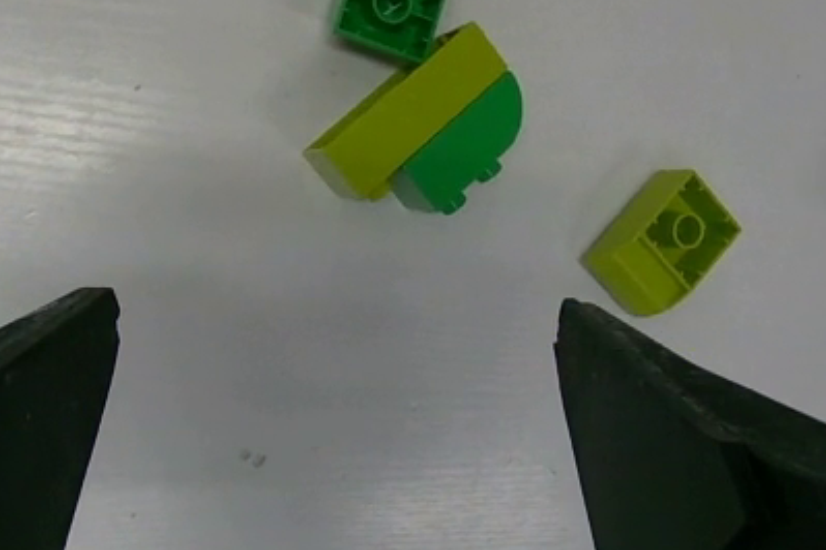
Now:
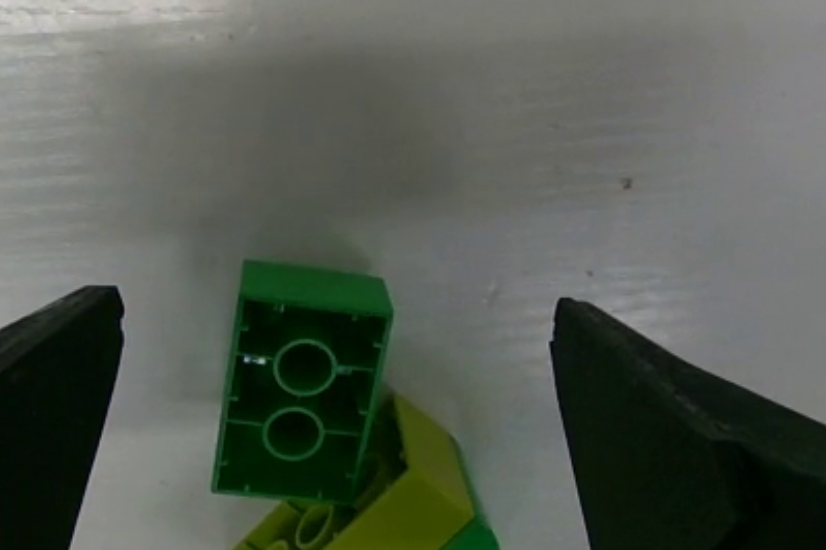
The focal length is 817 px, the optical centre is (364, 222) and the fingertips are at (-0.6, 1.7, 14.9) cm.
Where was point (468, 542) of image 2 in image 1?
[501, 90]
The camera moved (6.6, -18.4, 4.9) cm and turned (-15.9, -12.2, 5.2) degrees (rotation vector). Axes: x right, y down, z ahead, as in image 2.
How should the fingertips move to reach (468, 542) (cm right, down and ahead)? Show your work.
Match in image 1: (501, 90)
Lens distortion: small
Corrected for the turn = (501, 90) rotated by (15.9, 12.2, -5.2) degrees = (687, -201)
Disparity in y = -201 - 542 = -743 px
Pixels from centre = -201 - 222 = -423 px
Depth = (focal length × move down - pixels from centre × move ahead) / disparity = (817 × (-18.4) - (-423) × 4.9) / (-743) = (-15032.8 - (-2072.7)) / (-743) = -12960.1 / (-743) = 17.4 cm
Right of the camera = (x - centre x) × depth / focal length = (468 - 364) × 17.4 / 817 = 2.2 cm
Down from the camera = (y - centre y) × depth / focal length = (542 - 222) × 17.4 / 817 = 6.8 cm
From the fingertips = (right, down, depth) - fingertips = (2.2, 6.8, 17.4) - (-0.6, 1.7, 14.9) = (2.8, 5.1, 2.5) cm
Between the fingers? no
